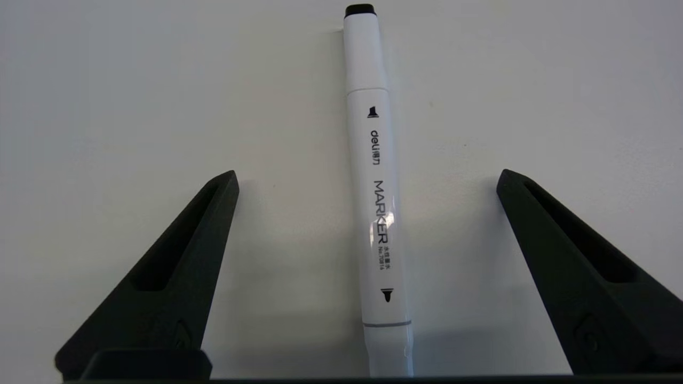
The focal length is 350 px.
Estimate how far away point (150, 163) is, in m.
0.147
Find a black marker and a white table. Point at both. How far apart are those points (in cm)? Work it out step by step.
Black marker: at (378, 213), depth ≈ 12.2 cm
White table: at (134, 96), depth ≈ 15.4 cm
Gap in the image plane ≈ 11.9 cm
Depth gap = 15.4 − 12.2 = 3.2 cm
Total distance = √(gap in the image plane² + depth gap²) = √(11.9² + 3.2²) = 12.3 cm
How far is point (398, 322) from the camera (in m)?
0.113
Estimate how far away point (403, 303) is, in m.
0.115
